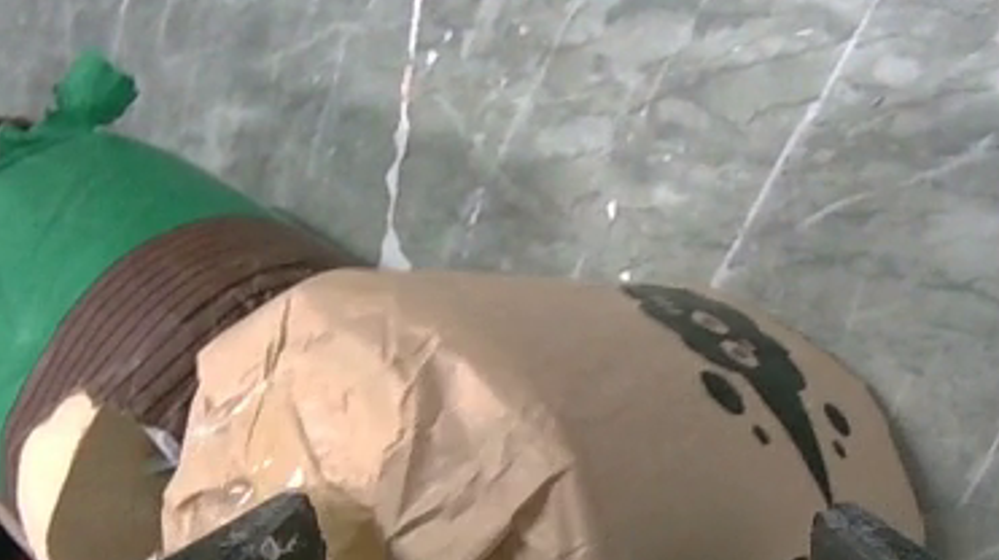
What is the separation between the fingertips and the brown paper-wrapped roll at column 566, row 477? 8 millimetres
